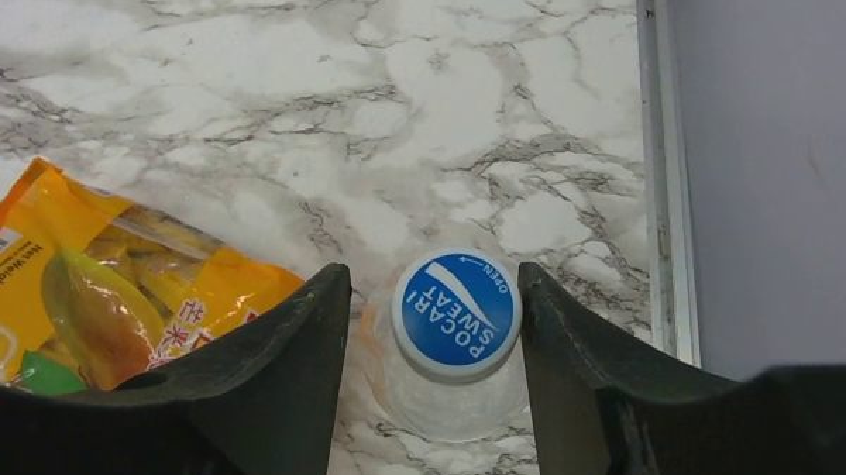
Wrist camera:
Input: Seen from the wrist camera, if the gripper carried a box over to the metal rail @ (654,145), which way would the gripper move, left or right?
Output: right
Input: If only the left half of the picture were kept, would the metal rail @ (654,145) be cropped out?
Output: yes
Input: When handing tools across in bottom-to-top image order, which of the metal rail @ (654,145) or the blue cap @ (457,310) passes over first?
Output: the blue cap
